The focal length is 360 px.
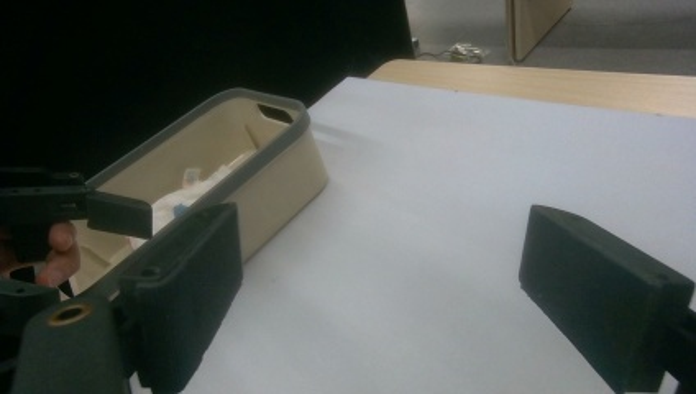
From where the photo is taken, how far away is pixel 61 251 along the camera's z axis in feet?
0.716

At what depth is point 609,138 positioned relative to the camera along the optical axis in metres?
0.309

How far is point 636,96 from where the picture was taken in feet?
1.189

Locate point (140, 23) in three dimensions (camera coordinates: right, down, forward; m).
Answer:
(-0.487, -0.407, 0.833)

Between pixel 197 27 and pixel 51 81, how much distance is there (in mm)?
351

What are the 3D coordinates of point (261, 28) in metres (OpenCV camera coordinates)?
(-0.247, -0.485, 1.024)

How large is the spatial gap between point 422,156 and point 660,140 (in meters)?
0.197

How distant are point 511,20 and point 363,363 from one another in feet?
5.560

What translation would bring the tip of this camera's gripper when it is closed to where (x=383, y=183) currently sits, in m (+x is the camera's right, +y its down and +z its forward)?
(0.028, -0.021, 0.255)

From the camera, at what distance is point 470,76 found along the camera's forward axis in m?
0.494

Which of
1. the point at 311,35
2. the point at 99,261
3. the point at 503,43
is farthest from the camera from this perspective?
the point at 503,43

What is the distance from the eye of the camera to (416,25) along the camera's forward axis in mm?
2363

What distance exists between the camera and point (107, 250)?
414mm

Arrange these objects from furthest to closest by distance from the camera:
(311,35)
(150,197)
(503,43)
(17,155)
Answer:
(503,43) > (311,35) > (17,155) > (150,197)

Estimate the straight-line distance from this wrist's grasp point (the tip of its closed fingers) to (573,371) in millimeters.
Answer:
175

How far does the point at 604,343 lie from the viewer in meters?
0.068

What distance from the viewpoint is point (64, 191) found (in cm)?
21.5

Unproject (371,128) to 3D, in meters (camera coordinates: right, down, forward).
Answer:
(0.030, -0.085, 0.445)

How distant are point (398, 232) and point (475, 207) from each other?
0.069 meters

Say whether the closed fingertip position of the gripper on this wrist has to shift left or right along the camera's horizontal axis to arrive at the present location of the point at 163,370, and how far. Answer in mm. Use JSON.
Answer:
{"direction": "left", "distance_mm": 38}

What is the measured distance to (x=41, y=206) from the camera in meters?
0.207

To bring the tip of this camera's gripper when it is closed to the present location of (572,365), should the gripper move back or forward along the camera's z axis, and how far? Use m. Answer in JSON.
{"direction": "forward", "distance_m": 0.090}

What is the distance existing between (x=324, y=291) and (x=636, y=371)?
0.249 metres

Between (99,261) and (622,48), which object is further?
(622,48)

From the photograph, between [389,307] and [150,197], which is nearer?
[389,307]

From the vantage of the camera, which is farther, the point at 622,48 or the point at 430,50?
the point at 430,50

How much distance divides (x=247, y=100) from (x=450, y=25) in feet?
6.888
